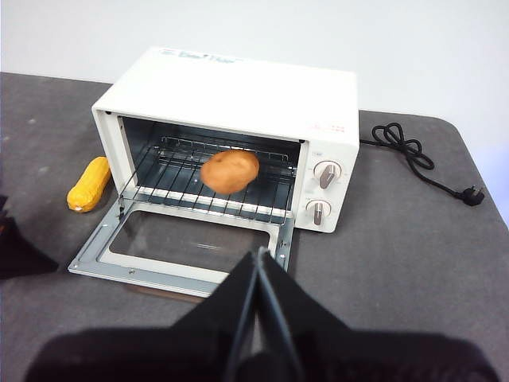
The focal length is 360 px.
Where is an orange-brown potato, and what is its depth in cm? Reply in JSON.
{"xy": [229, 171], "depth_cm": 51.4}
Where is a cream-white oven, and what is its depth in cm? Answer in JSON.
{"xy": [238, 87], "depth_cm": 53.5}
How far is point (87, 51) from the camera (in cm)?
84.9
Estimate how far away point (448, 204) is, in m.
0.679
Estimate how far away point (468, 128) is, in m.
0.908
